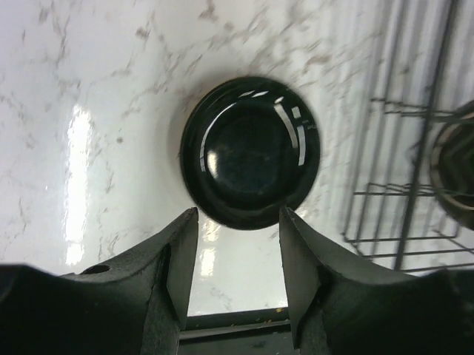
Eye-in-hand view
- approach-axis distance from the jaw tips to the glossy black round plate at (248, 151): 0.128 m
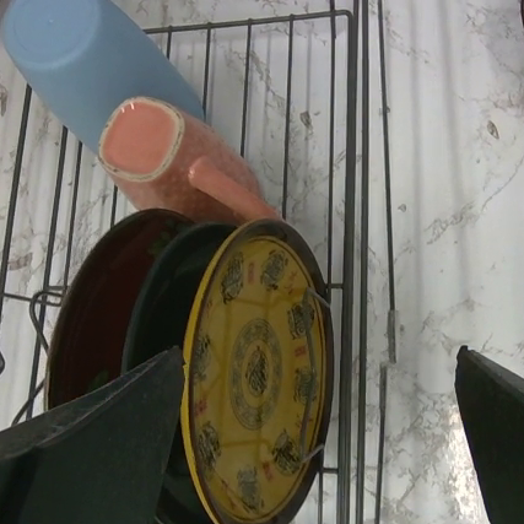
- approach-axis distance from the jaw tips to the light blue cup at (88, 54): 0.155 m
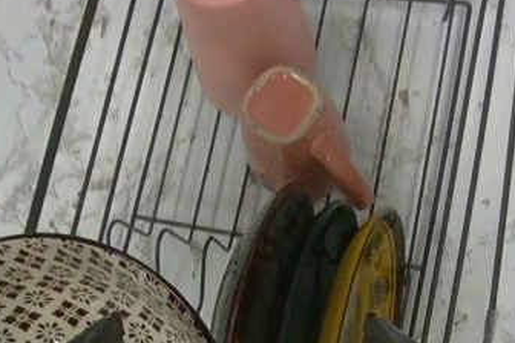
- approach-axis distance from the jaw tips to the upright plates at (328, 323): 0.070 m
